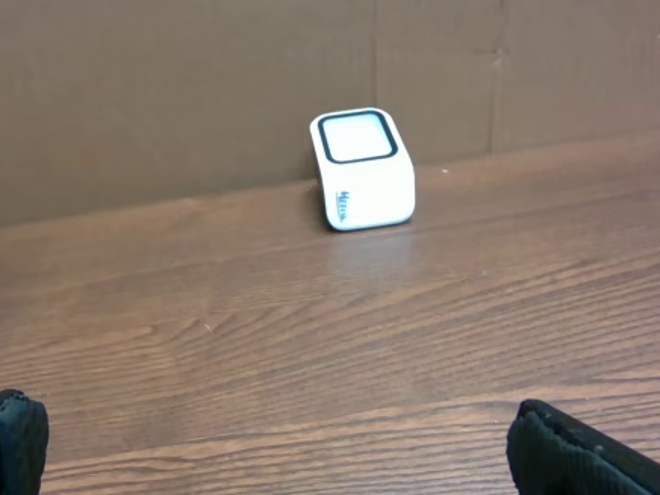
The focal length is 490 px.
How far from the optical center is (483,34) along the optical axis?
585 millimetres

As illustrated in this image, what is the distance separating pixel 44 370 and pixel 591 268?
1.439 ft

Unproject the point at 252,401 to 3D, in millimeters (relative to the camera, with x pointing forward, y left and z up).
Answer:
(317, 51, -101)

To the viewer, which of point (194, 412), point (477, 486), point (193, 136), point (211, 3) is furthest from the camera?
point (193, 136)

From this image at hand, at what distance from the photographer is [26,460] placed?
0.087m

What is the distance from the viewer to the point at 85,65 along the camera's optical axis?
53.0 cm

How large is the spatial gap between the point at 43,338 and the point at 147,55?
33.3cm

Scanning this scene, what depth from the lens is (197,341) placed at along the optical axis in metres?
0.371

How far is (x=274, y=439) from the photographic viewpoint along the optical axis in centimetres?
29.1

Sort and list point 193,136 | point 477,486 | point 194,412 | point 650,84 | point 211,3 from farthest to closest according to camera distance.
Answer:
point 650,84 > point 193,136 > point 211,3 > point 194,412 > point 477,486

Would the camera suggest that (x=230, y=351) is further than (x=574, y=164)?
No

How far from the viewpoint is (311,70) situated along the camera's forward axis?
0.573m

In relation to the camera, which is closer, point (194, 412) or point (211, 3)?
point (194, 412)

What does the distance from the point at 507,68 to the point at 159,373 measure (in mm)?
524

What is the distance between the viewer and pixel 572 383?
31.9 cm

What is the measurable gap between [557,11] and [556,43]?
35 millimetres

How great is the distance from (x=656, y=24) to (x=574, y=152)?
0.167 metres

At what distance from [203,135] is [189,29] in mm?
121

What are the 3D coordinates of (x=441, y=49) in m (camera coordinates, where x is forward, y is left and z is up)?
(0.585, -0.127, 0.230)

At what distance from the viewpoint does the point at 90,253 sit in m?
0.502

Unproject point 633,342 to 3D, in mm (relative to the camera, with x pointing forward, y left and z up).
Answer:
(346, -198, -63)

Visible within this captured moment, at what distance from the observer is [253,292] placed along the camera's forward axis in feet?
1.379
